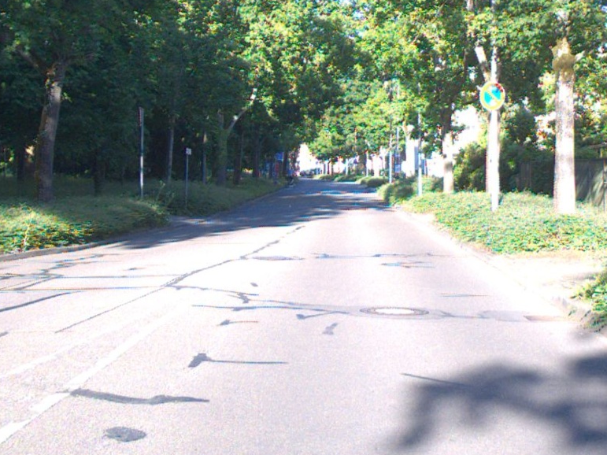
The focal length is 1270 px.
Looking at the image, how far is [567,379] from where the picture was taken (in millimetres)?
9637

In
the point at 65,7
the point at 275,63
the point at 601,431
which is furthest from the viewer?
the point at 275,63

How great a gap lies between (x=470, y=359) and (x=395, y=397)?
2.11 meters

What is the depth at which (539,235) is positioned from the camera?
2244 centimetres

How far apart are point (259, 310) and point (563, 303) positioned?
405cm

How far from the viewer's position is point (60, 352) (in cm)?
1052

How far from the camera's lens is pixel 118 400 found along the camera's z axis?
856cm

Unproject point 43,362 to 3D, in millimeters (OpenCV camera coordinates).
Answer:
(-1993, 983, 9924)

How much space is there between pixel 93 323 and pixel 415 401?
4.79m

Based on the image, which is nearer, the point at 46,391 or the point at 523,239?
the point at 46,391

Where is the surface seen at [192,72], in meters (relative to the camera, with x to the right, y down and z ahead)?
(-4.05, -5.42, 46.43)

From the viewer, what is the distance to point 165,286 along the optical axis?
53.9 ft

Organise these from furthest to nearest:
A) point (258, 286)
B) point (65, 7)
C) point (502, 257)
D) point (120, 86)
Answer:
point (120, 86) > point (65, 7) > point (502, 257) > point (258, 286)

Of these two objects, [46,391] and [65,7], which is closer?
[46,391]

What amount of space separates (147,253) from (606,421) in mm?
17217

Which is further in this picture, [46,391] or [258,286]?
[258,286]

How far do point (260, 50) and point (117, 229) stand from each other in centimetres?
3505

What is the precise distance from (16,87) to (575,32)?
26.0m

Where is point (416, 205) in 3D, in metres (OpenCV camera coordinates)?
(4.14, -0.78, 46.47)

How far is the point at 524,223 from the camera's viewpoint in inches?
908

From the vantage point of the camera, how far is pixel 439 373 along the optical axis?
9.83m

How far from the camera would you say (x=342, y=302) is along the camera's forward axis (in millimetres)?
14902

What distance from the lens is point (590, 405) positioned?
8625 mm
